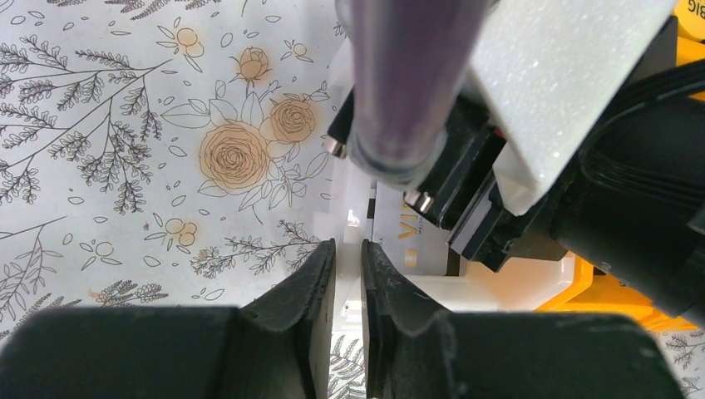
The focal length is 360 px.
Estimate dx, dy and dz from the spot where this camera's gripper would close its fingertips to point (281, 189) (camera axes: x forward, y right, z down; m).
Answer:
(0.067, -0.042, -0.027)

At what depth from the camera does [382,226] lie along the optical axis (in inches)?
9.08

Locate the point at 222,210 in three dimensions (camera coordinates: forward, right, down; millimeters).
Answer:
(207, -76, 4)

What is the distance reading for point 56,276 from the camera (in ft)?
0.606

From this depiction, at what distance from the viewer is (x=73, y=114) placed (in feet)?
0.612

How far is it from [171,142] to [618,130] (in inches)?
8.01

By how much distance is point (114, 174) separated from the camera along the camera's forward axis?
19.2 centimetres

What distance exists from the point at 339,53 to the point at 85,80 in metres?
0.141

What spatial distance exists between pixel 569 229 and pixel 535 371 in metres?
0.098

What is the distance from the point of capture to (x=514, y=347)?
0.031 m

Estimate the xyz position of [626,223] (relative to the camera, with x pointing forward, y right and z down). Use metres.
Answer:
(0.097, 0.075, 0.005)

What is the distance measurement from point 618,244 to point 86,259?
23.6 centimetres

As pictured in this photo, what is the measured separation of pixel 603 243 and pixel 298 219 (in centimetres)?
15.7

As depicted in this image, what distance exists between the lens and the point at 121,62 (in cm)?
19.2

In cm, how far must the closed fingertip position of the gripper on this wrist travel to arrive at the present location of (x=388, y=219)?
8.6

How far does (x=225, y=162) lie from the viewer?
207 millimetres

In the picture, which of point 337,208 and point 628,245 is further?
point 337,208

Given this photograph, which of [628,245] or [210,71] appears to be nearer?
[628,245]

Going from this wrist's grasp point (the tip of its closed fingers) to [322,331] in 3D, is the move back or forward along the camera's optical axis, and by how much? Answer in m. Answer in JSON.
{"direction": "back", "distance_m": 0.061}

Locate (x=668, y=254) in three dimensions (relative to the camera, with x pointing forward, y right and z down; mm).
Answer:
(91, 81, 13)

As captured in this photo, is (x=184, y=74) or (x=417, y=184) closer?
(x=417, y=184)

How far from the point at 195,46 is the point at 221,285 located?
138 millimetres

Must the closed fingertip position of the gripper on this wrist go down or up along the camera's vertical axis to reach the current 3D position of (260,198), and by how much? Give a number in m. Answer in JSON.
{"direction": "up", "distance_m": 0.022}

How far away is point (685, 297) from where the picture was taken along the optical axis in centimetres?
9.1

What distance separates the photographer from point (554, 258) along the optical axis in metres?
0.138
